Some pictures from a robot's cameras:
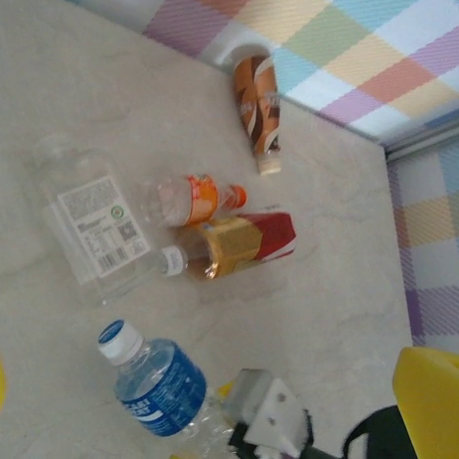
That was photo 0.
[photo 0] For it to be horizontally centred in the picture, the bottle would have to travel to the right.
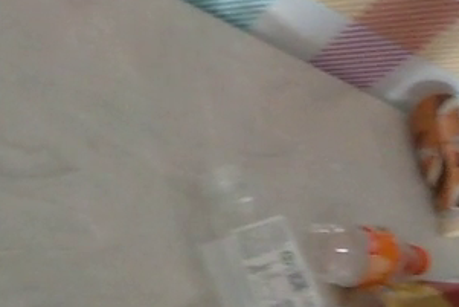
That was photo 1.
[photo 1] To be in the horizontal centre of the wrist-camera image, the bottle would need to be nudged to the left.
